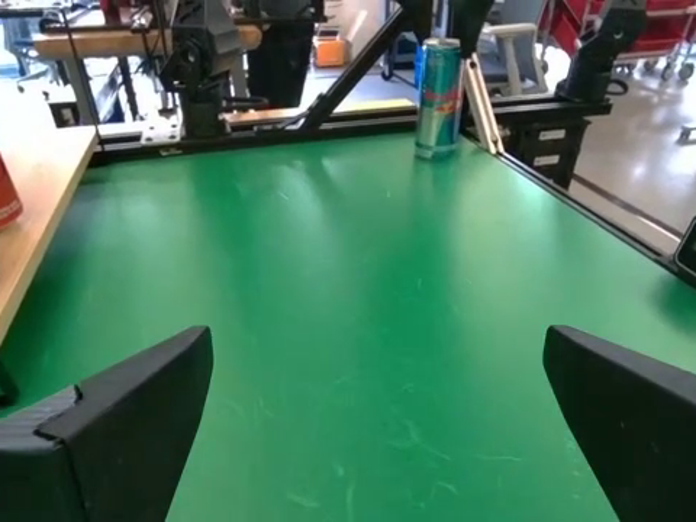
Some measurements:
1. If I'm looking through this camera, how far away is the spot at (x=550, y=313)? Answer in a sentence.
Looking through the camera, the spot at (x=550, y=313) is about 34.8 centimetres away.
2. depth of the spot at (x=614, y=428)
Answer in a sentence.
The spot at (x=614, y=428) lies at roughly 8.5 centimetres from the camera.
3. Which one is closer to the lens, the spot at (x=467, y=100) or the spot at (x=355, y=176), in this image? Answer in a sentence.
Of the spot at (x=467, y=100) and the spot at (x=355, y=176), the shallower in depth is the spot at (x=355, y=176).
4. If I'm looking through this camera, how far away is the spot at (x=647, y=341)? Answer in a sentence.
From where the picture was taken, the spot at (x=647, y=341) is about 32.5 centimetres away.
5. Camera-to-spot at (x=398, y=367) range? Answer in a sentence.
Measured from the camera, the spot at (x=398, y=367) is 30.4 centimetres away.
